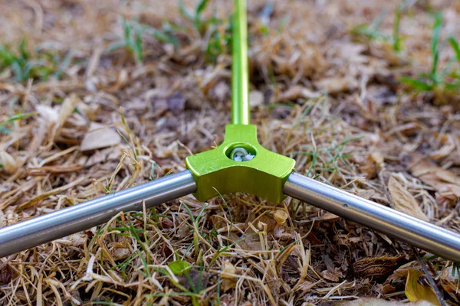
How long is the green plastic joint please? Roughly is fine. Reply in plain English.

That's around 0.04 m.

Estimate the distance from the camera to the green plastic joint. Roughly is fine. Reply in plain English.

The green plastic joint sits about 0.25 m away.

